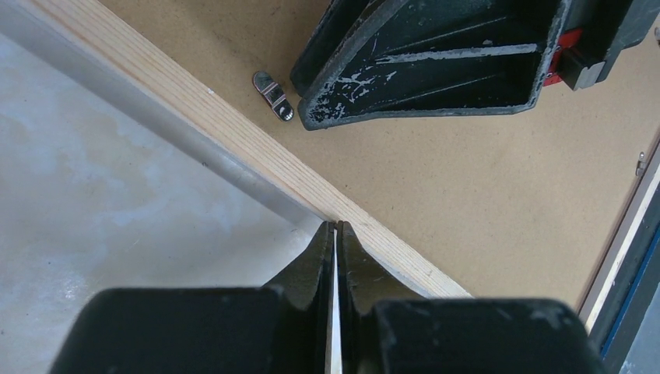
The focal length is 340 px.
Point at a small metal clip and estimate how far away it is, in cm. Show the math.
Pixel: (267, 86)
Edges: (256, 72), (291, 118)
Size in the image = √((291 − 256)² + (118 − 72)²) = 58 px
Physical size ≈ 2.3 cm
Depth = focal length × physical size / size in the image = 340 × 2.3 / 58 = 13.5 cm
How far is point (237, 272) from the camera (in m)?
0.151
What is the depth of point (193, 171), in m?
0.137
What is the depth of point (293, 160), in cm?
13.8
